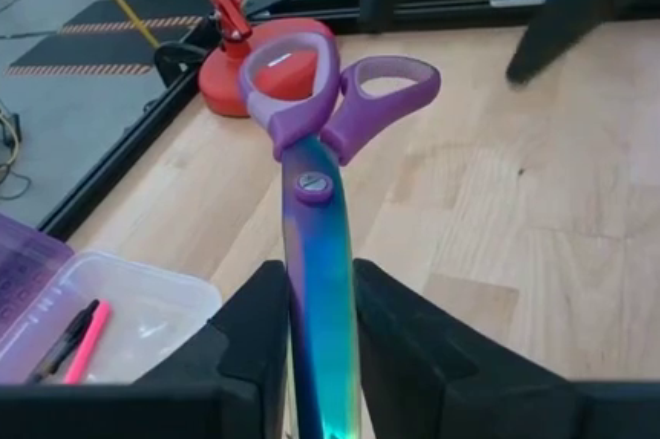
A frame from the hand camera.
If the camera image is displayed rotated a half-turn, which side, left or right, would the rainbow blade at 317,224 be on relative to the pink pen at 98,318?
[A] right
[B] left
B
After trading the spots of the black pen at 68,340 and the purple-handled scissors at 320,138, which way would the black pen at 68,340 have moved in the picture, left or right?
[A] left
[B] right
B
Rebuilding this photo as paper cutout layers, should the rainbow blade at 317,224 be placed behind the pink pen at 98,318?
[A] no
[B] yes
A
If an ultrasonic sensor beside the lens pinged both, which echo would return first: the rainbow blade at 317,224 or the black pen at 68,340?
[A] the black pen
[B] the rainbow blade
B
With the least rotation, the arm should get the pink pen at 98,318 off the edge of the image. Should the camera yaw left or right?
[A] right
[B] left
A
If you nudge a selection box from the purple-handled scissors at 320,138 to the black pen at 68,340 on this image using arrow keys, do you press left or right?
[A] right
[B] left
B
